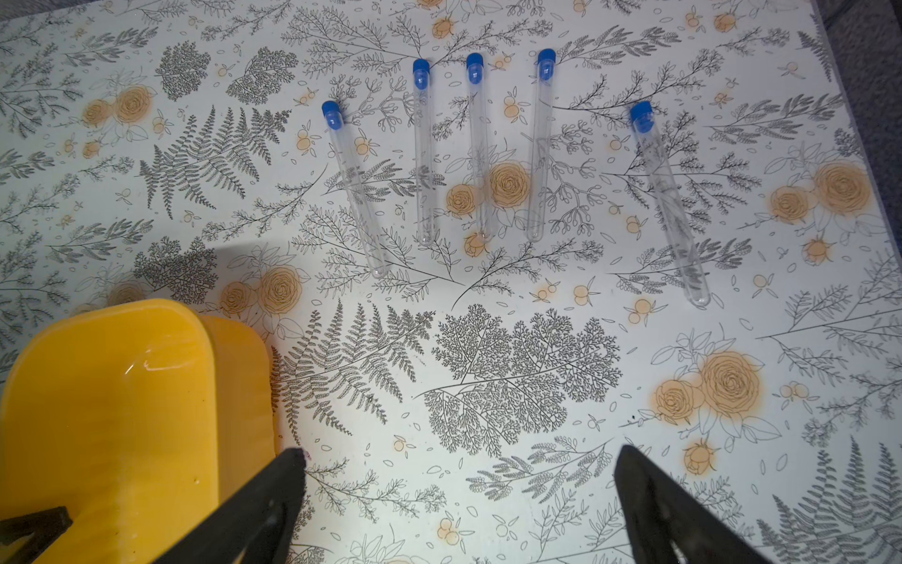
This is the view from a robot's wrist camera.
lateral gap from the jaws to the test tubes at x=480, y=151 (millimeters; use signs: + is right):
20
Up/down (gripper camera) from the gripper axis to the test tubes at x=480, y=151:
up
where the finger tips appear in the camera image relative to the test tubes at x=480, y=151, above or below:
below
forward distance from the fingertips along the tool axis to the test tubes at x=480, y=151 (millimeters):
234
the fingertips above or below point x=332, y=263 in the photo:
below
